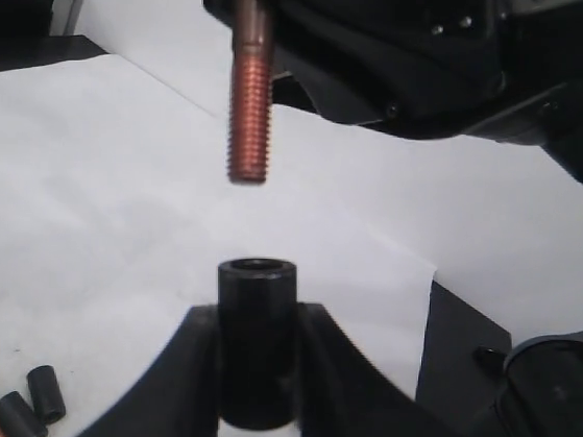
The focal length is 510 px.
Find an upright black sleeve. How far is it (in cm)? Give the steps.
Pixel: (259, 360)
Edges: (257, 258), (257, 430)
Size in pixels = 430 - 258 = 172 px
True size ~ 3.7 cm
Distance from the camera = focal length * true size / size in pixels = 510 * 3.7 / 172 = 11.0 cm
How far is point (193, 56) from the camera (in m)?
0.757
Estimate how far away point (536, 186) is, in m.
0.615
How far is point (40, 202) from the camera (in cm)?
48.2
